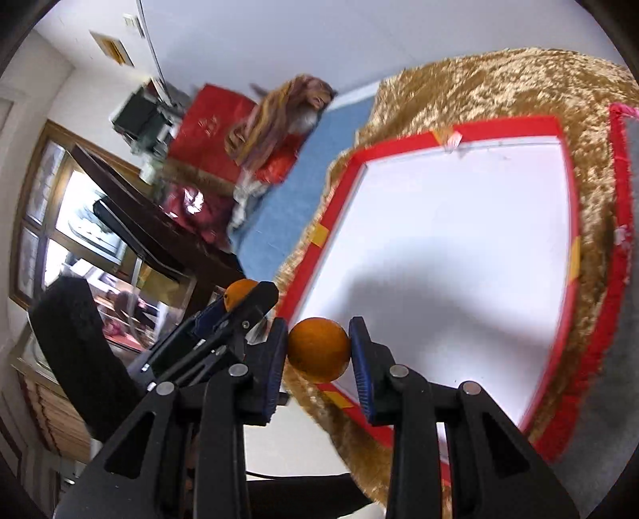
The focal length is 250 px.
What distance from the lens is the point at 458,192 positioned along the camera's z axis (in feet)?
0.598

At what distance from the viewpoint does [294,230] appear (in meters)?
0.403

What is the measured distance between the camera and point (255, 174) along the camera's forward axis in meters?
0.609

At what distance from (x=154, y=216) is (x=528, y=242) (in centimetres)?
61.4

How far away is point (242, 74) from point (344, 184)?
0.682m

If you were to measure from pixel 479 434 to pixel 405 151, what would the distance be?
275mm

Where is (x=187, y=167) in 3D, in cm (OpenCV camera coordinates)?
(-39.0, -29.3, 63.0)

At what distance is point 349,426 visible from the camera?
0.165m

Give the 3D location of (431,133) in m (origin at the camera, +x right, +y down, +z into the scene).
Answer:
(0.115, -0.132, 0.203)

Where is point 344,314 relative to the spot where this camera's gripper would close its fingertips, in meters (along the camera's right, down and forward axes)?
(0.025, 0.011, 0.102)

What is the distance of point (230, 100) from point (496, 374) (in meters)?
0.855

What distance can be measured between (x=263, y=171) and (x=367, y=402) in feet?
1.991

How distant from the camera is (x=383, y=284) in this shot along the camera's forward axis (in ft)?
0.687

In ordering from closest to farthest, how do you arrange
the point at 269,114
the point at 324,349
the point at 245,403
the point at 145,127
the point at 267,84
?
the point at 245,403
the point at 324,349
the point at 269,114
the point at 267,84
the point at 145,127

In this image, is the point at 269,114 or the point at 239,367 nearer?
the point at 239,367

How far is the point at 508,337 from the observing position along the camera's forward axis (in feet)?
0.364

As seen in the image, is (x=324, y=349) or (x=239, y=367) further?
(x=324, y=349)

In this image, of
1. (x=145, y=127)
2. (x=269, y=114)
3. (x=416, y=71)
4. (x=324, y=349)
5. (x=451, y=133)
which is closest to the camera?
(x=324, y=349)

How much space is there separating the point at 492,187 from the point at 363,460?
0.777 feet

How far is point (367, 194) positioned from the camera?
28.2cm

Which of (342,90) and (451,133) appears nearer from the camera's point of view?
(451,133)

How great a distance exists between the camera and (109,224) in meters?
0.699

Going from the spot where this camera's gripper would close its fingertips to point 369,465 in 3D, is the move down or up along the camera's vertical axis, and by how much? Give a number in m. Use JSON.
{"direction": "down", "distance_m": 0.112}

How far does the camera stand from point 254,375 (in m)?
0.076

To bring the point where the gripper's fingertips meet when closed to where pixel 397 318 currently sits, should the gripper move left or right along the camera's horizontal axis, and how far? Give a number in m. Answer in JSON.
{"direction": "right", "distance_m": 0.062}

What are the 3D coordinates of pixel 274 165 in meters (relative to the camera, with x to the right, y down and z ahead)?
(-0.105, -0.244, 0.563)

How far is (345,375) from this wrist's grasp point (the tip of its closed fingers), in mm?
93
